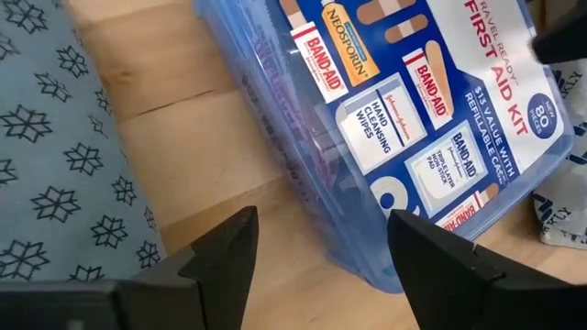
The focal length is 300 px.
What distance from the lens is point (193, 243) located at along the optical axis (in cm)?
7.6

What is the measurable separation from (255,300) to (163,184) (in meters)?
0.065

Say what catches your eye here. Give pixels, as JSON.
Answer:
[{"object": "cloth", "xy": [64, 146]}, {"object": "pouch", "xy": [403, 137]}]

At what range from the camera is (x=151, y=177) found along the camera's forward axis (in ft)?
0.402

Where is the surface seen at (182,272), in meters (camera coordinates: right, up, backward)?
(-0.023, -0.021, -0.061)

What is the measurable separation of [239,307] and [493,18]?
0.174 metres

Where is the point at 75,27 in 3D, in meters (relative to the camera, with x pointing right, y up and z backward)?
(-0.085, 0.054, -0.113)

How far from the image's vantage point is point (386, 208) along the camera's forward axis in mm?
126

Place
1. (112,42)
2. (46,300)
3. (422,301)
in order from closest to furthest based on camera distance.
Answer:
1. (46,300)
2. (422,301)
3. (112,42)

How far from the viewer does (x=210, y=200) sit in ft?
0.420

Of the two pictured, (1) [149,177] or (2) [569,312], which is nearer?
(2) [569,312]

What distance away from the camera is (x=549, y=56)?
114mm

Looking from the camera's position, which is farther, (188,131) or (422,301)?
(188,131)

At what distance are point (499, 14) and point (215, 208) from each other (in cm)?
16.9

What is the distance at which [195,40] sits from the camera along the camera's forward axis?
0.126 metres

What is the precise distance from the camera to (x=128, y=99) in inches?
4.71

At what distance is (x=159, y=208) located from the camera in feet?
0.406

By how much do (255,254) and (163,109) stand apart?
71 millimetres
